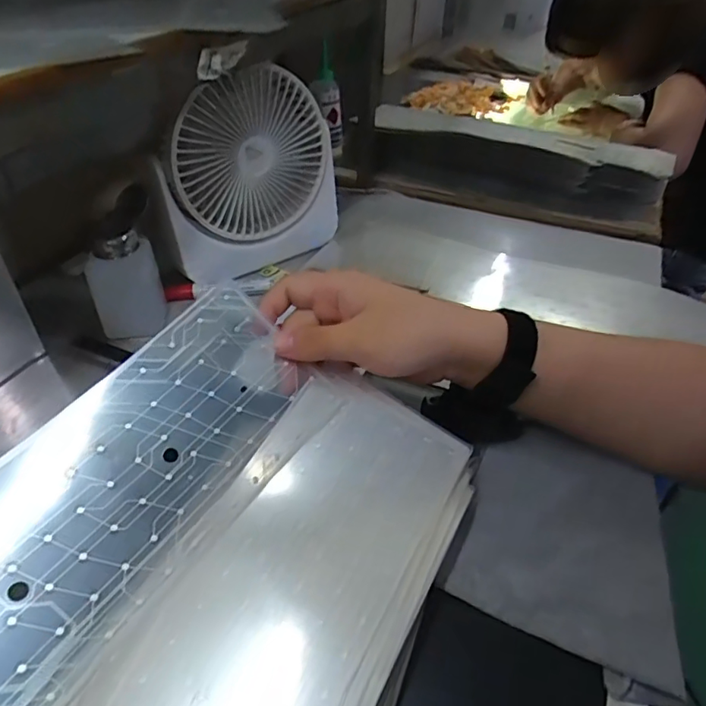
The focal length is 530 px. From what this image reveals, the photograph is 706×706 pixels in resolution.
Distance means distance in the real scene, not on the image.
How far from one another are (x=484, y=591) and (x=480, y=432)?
11.8 cm

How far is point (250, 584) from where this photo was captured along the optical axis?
0.273 metres

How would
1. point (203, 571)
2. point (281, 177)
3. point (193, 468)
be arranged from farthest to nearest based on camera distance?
point (281, 177) > point (193, 468) > point (203, 571)

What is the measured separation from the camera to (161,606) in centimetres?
26.5

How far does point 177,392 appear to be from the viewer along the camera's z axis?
322 mm

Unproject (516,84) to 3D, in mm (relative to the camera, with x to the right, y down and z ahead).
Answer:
(487, -799, 1582)

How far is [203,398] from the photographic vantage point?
32.5 cm

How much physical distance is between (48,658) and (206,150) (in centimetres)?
41.4

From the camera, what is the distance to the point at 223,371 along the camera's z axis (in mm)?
334

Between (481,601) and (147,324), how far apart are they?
0.376 metres

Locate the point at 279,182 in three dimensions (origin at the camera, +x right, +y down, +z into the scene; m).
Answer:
(-0.076, -0.177, 0.553)

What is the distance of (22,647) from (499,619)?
24.3 cm

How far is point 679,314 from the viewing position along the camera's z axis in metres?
0.543

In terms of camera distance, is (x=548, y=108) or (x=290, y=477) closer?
(x=290, y=477)

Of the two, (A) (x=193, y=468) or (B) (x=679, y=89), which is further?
(B) (x=679, y=89)

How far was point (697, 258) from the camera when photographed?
1.126m

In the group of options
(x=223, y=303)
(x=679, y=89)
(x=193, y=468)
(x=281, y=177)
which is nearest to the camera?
(x=193, y=468)

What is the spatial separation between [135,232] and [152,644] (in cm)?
33.9

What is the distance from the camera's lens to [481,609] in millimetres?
309

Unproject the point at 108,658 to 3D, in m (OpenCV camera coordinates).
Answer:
(-0.114, 0.142, 0.247)

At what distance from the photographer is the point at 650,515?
1.146 feet

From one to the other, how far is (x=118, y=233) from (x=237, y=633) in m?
0.349
